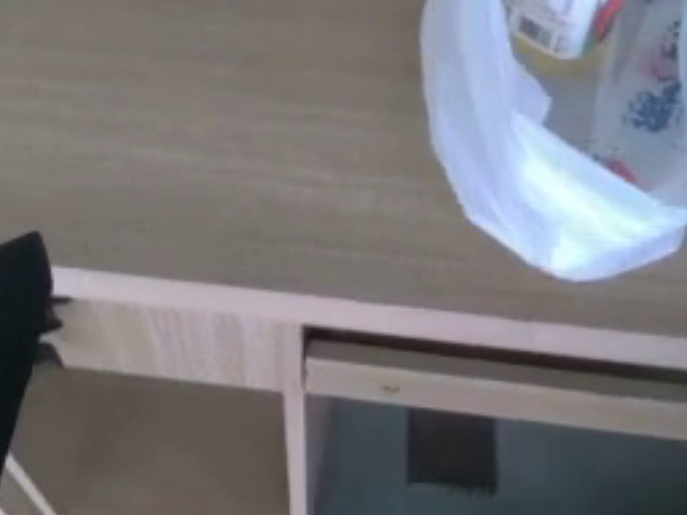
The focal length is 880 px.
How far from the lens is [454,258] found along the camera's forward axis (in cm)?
47.5

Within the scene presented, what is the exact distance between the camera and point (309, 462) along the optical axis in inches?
31.14

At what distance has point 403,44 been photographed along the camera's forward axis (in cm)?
57.2

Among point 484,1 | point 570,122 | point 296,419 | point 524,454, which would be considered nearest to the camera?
point 484,1

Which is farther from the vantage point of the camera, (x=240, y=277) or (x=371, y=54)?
(x=371, y=54)

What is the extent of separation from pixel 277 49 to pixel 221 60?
3.6cm

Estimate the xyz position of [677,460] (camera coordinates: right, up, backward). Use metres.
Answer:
(0.444, -0.271, -1.185)

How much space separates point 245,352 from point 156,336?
0.183 feet

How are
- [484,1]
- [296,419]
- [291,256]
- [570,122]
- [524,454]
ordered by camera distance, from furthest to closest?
[524,454], [296,419], [570,122], [291,256], [484,1]

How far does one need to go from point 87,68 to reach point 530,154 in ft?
0.952

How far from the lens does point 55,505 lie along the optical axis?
95.2 cm

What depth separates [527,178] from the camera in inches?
15.88

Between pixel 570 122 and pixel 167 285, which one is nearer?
pixel 167 285

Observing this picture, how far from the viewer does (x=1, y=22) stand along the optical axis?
565 mm

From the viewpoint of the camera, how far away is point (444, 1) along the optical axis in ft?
1.625

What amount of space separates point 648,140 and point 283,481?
2.083 feet

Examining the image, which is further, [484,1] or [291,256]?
[291,256]

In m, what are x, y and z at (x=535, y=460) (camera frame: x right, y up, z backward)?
(0.254, -0.270, -1.173)

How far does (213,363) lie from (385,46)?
0.229 m

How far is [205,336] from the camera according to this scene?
53.7cm

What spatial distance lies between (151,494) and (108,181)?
1.955 ft

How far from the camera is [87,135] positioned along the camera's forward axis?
513 millimetres

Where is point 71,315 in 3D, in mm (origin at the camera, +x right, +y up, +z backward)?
(-161, -35, -521)
